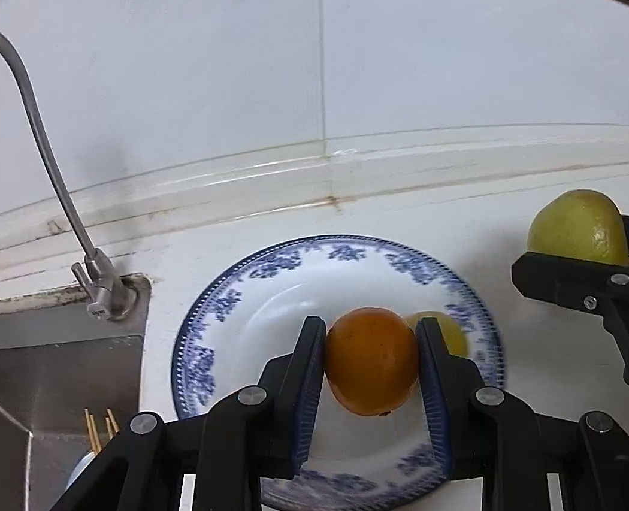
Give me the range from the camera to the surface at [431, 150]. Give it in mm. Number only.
363
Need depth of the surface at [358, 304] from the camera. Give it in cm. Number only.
27.1
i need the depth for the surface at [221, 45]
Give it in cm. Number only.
26.8
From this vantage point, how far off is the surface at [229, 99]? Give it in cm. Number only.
30.2
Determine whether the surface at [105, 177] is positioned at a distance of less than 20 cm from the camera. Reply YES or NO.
NO
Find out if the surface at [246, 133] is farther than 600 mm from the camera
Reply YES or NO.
NO
